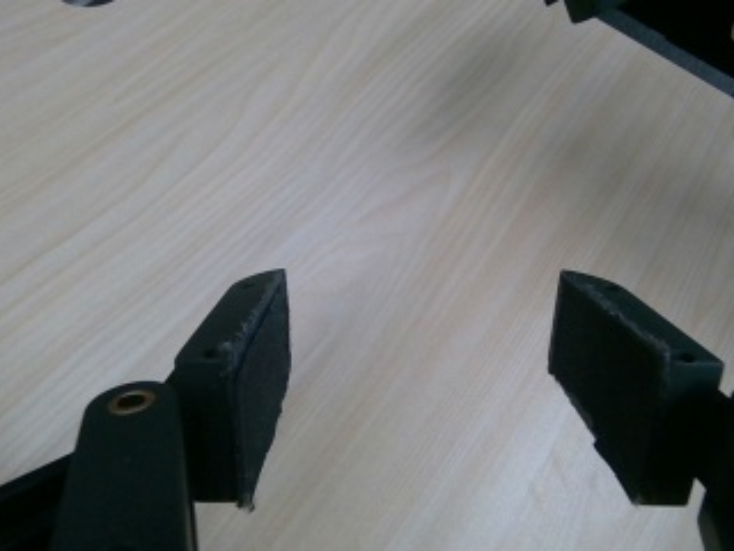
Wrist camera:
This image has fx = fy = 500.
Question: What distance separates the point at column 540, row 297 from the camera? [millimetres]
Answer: 280 mm

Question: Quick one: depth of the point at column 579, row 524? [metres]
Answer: 0.231 m

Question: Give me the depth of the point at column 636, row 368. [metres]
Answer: 0.074 m

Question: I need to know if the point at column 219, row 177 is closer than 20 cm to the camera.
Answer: no

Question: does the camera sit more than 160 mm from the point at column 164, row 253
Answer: yes

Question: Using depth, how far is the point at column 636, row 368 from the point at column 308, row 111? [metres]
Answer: 0.284 m

